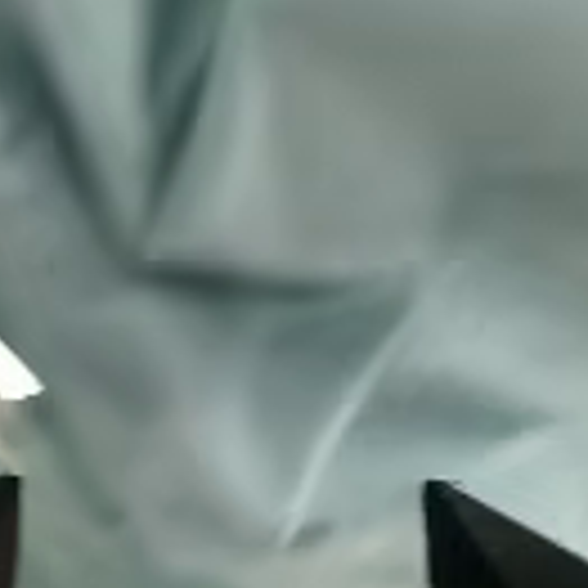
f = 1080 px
Query: I want to know how far point (118, 500) is from point (509, 56). (Unit: inches) Format: JSON
Result: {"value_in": 4.5}
Query: What depth does the camera see point (56, 181) at, in inches? Format: JSON
Result: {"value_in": 6.3}
Query: What distance separates point (558, 154) from point (56, 181), in inches? Format: JSON
Result: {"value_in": 4.9}
Query: From point (294, 42), how far is point (217, 267), in inches? Format: JSON
Result: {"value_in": 1.6}
